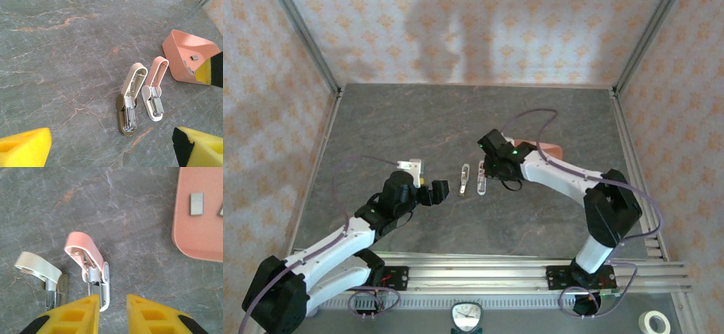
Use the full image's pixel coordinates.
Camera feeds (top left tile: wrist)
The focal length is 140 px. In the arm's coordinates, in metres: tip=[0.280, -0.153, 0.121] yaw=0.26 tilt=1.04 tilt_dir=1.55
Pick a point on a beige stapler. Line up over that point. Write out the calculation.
Beige stapler: at (131, 100)
Going straight down, the gripper lands at: (78, 147)
Error right in the image ≈ 0.074 m
Error up in the image ≈ 0.070 m
Image right, in the arm's axes = (cos(yaw), sin(yaw)) = (cos(0.26), sin(0.26)) = (0.966, 0.257)
Image up, in the arm's axes = (-sin(yaw), cos(yaw)) = (-0.257, 0.966)
Move = error right · image right + error up · image up = 0.074 · (0.966, 0.257) + 0.070 · (-0.257, 0.966) = (0.053, 0.087) m
Target = tip + move = (0.280, -0.153) + (0.053, 0.087) = (0.333, -0.066) m
Distance to move = √(0.053² + 0.087²) = 0.102 m
Already lined up (within 0.02 m)? 0.102 ≥ 0.02, so no
